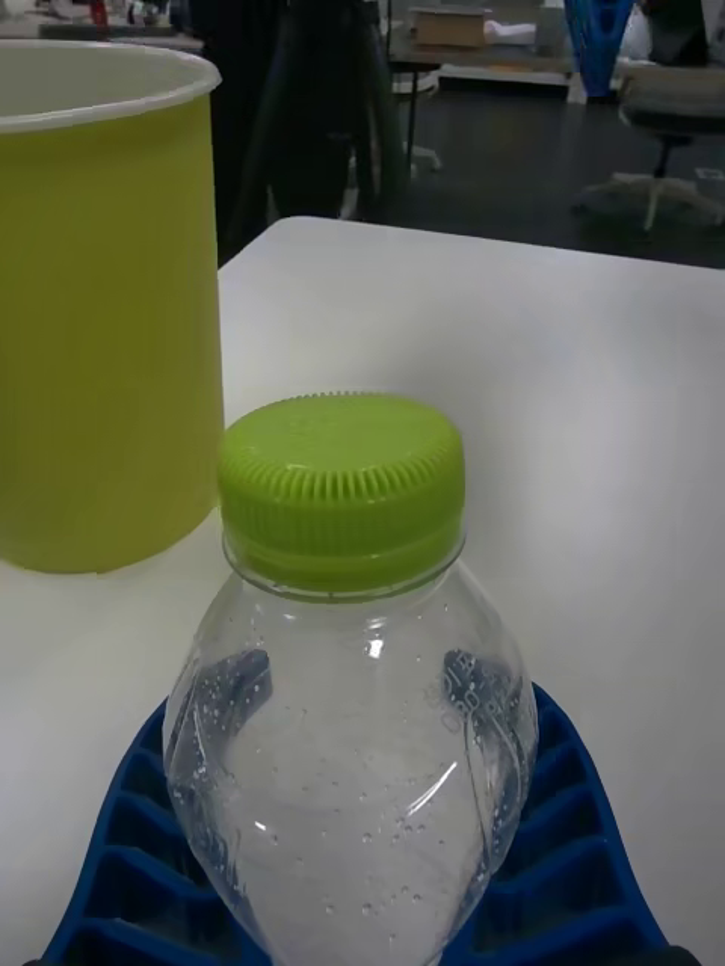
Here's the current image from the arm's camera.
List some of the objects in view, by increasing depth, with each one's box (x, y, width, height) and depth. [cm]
yellow-green bucket: [0, 41, 222, 531]; 26.8 cm
cardboard box: [411, 8, 74, 40]; 220.8 cm
office chair: [577, 68, 148, 164]; 256.4 cm

